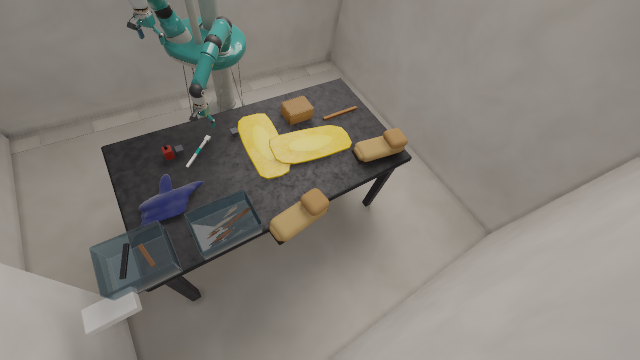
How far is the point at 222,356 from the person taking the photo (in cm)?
170.4

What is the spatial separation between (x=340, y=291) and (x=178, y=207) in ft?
4.273

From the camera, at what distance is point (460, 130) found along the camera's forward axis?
7.696 feet

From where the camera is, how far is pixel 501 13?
5.809 ft

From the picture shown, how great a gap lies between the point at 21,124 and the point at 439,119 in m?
3.604

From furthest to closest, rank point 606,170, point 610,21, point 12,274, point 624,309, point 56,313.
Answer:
point 606,170
point 610,21
point 56,313
point 12,274
point 624,309

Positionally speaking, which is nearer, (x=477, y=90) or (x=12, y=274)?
(x=12, y=274)

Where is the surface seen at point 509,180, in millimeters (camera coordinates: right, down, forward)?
(1522, 4, 2152)

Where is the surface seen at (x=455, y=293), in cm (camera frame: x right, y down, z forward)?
(65.2, 54.6, 128.9)

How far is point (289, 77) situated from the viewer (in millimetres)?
3230

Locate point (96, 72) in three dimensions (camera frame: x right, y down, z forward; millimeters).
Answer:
(-1862, -896, 2233)

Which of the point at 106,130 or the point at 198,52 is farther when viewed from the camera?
the point at 106,130

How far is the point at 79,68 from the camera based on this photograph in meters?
2.147

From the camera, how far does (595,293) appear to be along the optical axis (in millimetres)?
557

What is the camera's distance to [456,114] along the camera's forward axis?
2319mm

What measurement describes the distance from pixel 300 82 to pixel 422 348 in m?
2.956

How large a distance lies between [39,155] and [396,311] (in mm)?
3085

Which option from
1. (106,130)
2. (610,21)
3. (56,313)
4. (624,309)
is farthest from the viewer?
(106,130)

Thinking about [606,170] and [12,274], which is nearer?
[12,274]

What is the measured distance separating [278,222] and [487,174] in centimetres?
191.2

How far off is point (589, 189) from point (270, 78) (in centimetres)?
295.7

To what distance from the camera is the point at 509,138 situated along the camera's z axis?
202.9 centimetres

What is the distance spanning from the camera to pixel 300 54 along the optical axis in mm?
3244
